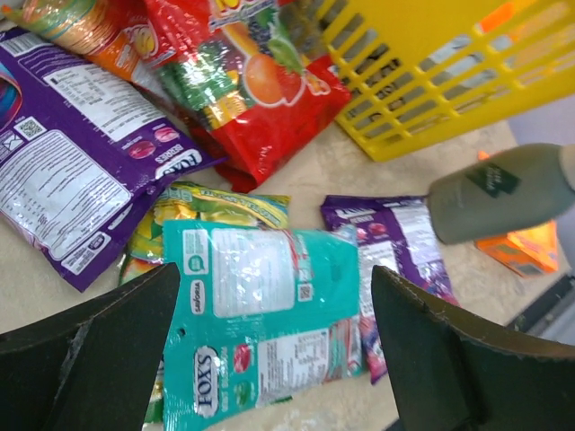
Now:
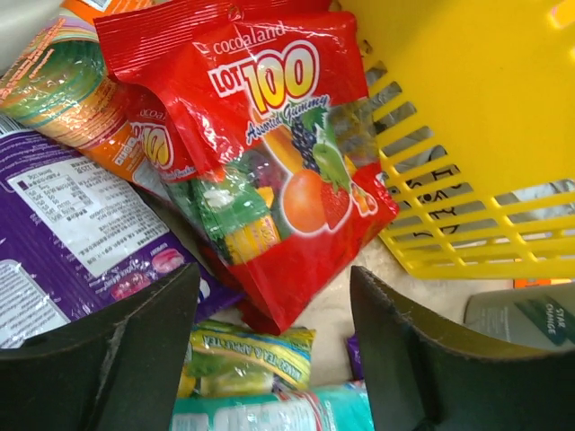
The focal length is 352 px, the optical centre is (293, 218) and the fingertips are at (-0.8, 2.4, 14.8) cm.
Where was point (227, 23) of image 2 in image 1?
out of view
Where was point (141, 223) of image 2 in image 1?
[143, 109]
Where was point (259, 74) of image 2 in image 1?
out of view
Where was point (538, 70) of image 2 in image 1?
out of view
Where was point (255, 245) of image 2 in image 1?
[228, 112]
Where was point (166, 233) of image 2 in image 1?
[163, 118]
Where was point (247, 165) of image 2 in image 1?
[213, 50]
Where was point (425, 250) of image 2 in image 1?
[380, 132]
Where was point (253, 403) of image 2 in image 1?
[240, 228]
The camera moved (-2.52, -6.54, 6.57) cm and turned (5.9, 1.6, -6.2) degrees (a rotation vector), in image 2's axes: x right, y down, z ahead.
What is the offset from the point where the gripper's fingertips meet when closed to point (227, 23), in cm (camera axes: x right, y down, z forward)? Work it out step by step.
Match in image 1: out of view, so can't triangulate
Estimated depth: about 16.6 cm
Right of the camera = (x - centre x) * depth / focal length = (227 - 293) * 16.6 / 352 = -3.1 cm
Down from the camera = (y - centre y) * depth / focal length = (23 - 218) * 16.6 / 352 = -9.2 cm
From the fingertips = (right, down, depth) - fingertips = (-3.1, -9.2, 16.6) - (-0.8, 2.4, 14.8) = (-2.3, -11.6, 1.8) cm
Between the fingers? no
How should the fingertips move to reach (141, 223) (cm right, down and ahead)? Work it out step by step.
Match in image 1: (143, 109)
Lens distortion: small
With the camera's turn undone = (143, 109) rotated by (-5.9, -1.6, 6.2) degrees = (146, 131)
Parallax in y = 131 - 223 = -92 px
Pixels from centre = 131 - 218 = -87 px
Depth = (focal length * move down - pixels from centre * move ahead) / parallax = (352 * (-6.54) - (-87) * 6.57) / (-92) = (-2302.08 - (-571.59)) / (-92) = -1730.49 / (-92) = 18.8 cm
Right of the camera = (x - centre x) * depth / focal length = (141 - 293) * 18.8 / 352 = -8.1 cm
Down from the camera = (y - centre y) * depth / focal length = (223 - 218) * 18.8 / 352 = 0.3 cm
From the fingertips = (right, down, depth) - fingertips = (-8.1, 0.3, 18.8) - (-0.8, 2.4, 14.8) = (-7.3, -2.1, 4.0) cm
Between the fingers? no
